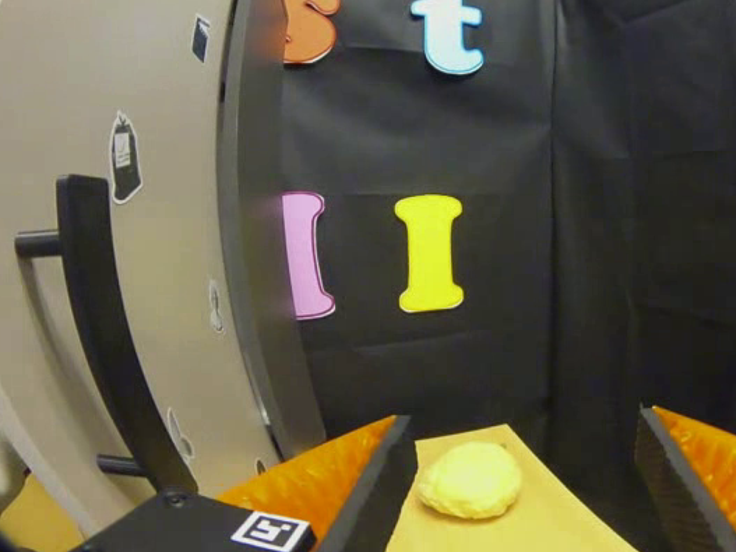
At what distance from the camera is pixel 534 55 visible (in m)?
1.10

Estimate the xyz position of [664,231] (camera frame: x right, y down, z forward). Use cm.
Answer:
(58.2, -9.0, 74.1)

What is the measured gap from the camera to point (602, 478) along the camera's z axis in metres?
1.02

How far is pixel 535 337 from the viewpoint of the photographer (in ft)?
4.00

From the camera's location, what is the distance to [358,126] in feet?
3.42

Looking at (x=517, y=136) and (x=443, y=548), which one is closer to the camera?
(x=443, y=548)

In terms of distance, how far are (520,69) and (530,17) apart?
0.23 metres

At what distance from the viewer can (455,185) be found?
111.8 cm

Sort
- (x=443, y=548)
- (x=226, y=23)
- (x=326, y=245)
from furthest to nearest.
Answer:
(x=326, y=245), (x=443, y=548), (x=226, y=23)

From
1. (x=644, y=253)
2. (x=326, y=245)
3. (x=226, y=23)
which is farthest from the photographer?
(x=326, y=245)

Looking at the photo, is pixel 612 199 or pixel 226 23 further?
pixel 612 199

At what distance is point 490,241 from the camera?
1.16 meters

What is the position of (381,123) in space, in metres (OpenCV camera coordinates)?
(0.020, -0.422, 1.056)

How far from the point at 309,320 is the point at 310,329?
0.02 m

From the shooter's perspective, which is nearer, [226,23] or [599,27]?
[226,23]

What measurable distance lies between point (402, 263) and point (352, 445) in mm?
995

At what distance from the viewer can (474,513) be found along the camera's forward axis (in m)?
0.61

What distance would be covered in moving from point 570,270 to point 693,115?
0.60 meters

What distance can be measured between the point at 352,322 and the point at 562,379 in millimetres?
632

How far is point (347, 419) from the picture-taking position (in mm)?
1137

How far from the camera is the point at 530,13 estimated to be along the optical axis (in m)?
1.08

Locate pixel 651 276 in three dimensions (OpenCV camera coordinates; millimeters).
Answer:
(582, 14, 796)

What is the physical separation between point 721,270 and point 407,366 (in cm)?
80.6
